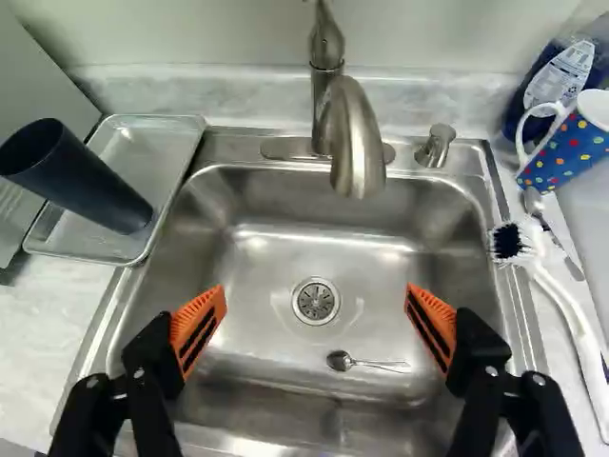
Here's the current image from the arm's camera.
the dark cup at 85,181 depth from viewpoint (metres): 0.283
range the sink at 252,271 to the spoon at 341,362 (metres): 0.287
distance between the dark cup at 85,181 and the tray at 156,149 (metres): 0.222
